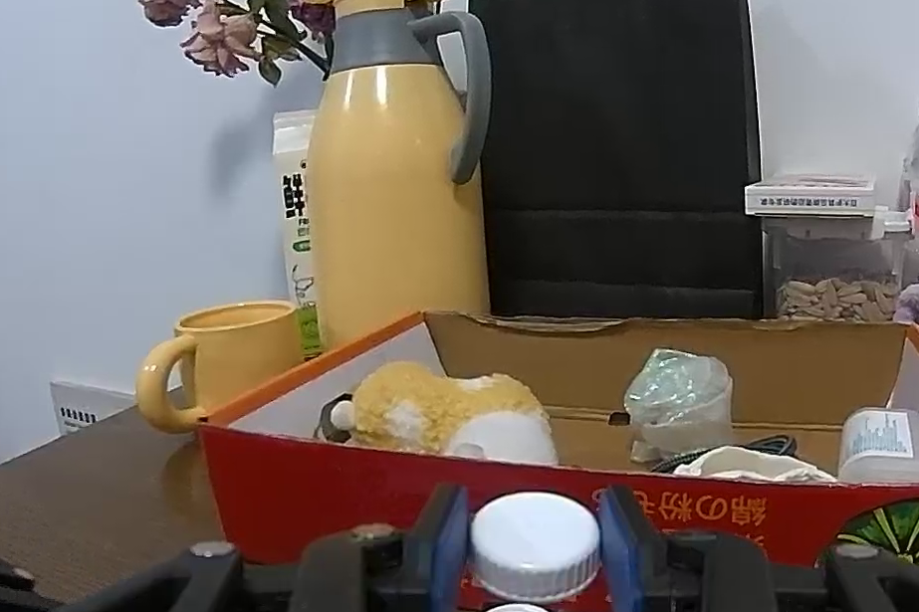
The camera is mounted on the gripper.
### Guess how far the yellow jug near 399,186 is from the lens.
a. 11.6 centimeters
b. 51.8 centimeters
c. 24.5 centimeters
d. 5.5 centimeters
b

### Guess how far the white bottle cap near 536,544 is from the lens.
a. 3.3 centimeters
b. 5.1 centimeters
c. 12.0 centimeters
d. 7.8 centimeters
c

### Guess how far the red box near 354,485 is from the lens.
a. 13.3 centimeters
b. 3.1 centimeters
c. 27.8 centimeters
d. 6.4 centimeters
c

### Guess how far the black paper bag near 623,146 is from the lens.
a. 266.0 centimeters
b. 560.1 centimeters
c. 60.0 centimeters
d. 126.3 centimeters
c

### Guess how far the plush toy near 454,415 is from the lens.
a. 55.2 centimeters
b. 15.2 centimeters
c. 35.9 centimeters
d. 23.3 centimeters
c

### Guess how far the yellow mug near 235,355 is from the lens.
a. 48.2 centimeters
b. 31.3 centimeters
a

